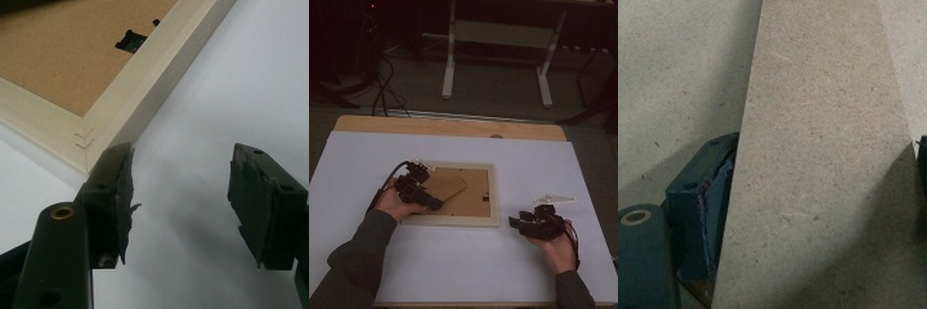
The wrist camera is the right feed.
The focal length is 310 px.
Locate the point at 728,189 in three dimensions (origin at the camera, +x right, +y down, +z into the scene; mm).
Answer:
(-12, 9, 86)

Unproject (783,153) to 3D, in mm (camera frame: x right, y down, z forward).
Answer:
(3, 0, 88)

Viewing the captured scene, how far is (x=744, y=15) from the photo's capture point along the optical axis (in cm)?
12.8

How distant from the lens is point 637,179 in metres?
0.111

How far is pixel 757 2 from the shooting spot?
129 mm

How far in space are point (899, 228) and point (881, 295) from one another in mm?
17

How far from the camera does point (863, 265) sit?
0.076 m

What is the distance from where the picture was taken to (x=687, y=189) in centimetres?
7.4

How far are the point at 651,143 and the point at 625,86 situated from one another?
2.4cm

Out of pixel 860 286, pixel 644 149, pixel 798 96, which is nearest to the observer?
pixel 860 286

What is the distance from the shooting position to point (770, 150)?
8.8cm

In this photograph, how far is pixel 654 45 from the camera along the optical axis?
5.00 inches

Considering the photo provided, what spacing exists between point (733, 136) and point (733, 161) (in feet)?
0.040

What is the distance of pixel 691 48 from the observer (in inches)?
5.10

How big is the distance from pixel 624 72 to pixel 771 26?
5.9 centimetres

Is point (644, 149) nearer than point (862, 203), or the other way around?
point (862, 203)

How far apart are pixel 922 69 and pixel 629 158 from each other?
0.130 metres

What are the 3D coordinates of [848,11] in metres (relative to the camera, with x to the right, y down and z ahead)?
(0.029, -0.054, 0.115)

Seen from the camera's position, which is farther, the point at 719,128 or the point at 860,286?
the point at 719,128

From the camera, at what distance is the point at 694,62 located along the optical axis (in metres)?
0.129

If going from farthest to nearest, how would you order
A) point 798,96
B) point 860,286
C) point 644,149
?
point 644,149, point 798,96, point 860,286

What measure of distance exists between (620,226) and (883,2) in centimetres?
14.1
